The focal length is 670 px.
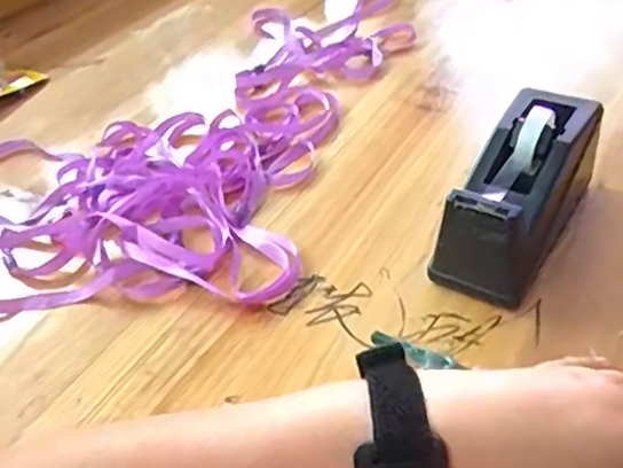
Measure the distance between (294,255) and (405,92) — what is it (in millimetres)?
244

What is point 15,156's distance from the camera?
2.010ft

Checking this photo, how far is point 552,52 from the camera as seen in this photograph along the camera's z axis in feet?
2.135

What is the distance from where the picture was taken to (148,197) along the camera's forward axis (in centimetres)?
50.6

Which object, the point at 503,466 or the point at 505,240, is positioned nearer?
the point at 503,466

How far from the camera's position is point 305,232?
483 millimetres

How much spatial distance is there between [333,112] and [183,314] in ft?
0.823

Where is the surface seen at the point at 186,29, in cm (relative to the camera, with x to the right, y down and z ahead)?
(-14.9, -24.3, 79.5)

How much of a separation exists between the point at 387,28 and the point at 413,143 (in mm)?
225

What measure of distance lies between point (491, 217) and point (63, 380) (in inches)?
10.68

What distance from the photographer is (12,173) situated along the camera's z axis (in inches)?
23.65

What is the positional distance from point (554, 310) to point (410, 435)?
0.633ft

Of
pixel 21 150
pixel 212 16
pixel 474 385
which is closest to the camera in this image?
pixel 474 385

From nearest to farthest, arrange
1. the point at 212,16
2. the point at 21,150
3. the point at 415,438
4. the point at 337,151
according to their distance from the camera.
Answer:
the point at 415,438 < the point at 337,151 < the point at 21,150 < the point at 212,16

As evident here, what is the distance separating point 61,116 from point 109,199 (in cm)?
19.5

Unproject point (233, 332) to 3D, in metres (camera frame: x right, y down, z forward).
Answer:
(-0.049, 0.061, 0.415)

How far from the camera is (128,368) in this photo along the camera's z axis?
40.3 centimetres

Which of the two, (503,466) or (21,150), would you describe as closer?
(503,466)

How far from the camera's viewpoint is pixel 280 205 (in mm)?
510

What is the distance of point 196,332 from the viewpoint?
421 mm

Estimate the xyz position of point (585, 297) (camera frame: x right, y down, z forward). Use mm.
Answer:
(169, 39, 411)

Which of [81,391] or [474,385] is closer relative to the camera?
[474,385]

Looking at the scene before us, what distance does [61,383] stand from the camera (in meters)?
0.402
